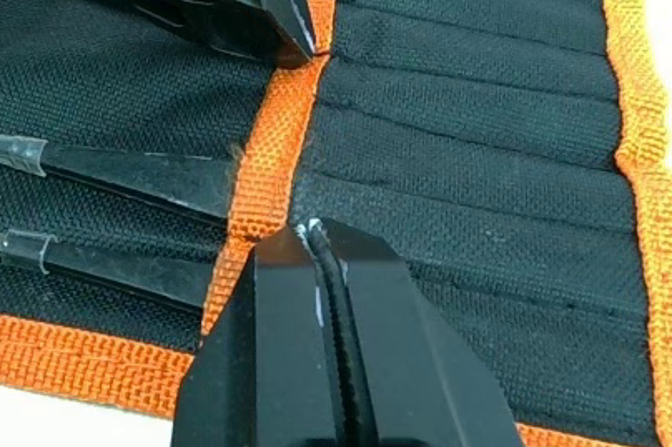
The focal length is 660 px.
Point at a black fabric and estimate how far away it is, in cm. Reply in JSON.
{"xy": [463, 140], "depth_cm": 11.9}
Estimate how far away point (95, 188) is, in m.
0.11
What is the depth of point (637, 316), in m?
0.10
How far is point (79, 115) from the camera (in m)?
0.12
